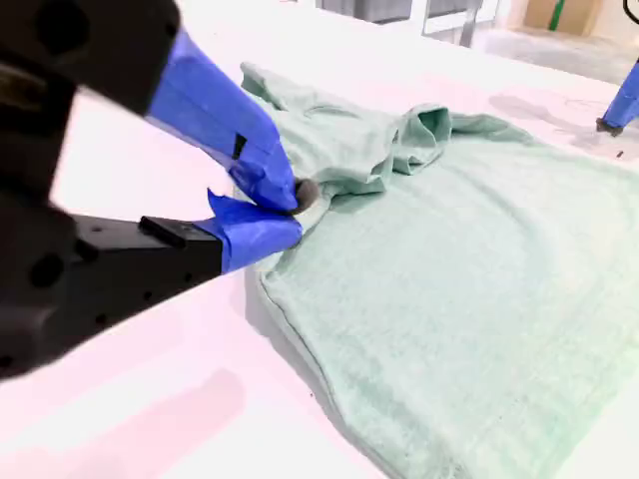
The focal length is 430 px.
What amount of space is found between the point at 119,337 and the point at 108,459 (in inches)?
1.92

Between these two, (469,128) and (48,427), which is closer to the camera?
(48,427)

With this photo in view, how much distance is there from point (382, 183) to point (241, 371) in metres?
0.13

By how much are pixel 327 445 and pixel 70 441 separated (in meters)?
0.07

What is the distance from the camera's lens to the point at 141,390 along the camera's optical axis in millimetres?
144

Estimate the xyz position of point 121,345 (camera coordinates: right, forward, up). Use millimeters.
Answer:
(-80, 158, -46)

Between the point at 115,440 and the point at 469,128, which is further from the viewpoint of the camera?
the point at 469,128

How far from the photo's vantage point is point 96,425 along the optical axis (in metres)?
0.13

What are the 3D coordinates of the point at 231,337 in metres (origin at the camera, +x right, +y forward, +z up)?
(-0.042, 0.165, -0.045)

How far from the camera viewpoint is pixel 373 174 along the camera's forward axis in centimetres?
22.9

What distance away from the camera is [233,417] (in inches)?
5.43

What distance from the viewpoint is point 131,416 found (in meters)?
0.14

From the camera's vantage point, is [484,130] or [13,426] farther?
[484,130]

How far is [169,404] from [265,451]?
0.04m

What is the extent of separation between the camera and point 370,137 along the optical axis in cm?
25.2

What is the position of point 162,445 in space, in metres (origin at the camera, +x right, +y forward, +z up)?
(-0.053, 0.129, -0.069)

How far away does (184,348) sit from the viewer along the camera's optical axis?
159 mm

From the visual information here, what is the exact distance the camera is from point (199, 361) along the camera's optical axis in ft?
0.51

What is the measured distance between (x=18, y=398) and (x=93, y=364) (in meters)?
0.02

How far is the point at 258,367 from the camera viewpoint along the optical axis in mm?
154
